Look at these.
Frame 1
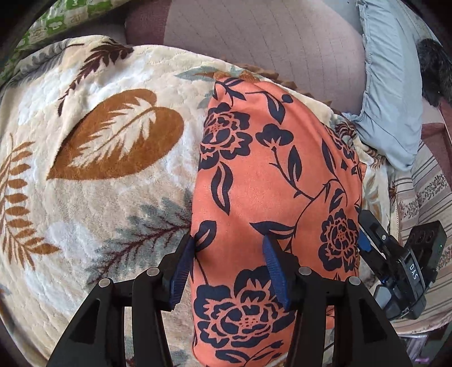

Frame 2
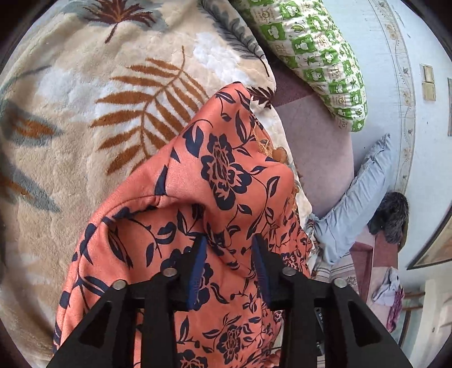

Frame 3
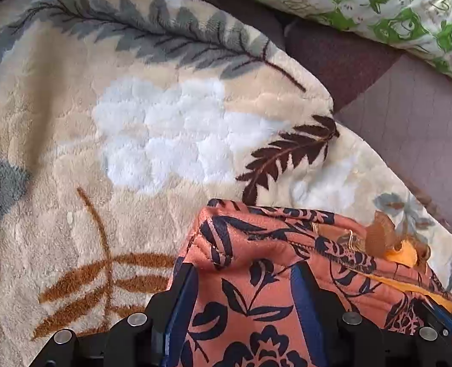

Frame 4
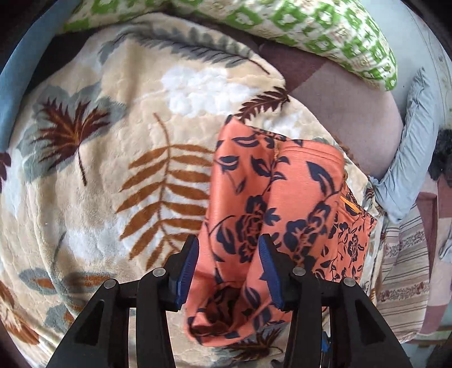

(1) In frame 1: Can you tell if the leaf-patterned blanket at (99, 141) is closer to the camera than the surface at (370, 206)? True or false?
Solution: true
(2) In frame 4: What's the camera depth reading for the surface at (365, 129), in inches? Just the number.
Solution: 13.4
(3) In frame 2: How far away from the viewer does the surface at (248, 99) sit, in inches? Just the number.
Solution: 7.9
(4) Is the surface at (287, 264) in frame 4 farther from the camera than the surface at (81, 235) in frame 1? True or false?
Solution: false
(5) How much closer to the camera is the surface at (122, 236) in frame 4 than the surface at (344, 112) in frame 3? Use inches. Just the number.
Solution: 4.7
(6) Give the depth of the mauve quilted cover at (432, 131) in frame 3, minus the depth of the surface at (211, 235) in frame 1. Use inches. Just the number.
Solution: 5.1
